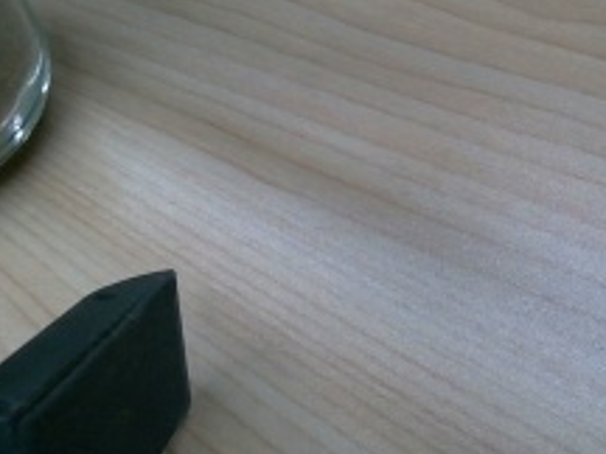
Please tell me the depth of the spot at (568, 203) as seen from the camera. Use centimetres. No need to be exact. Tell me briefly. I'd estimate 11 centimetres.
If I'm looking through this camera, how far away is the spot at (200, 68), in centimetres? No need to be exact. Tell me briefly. Looks like 14 centimetres.
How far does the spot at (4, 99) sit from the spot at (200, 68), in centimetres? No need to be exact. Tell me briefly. I'd say 4 centimetres.
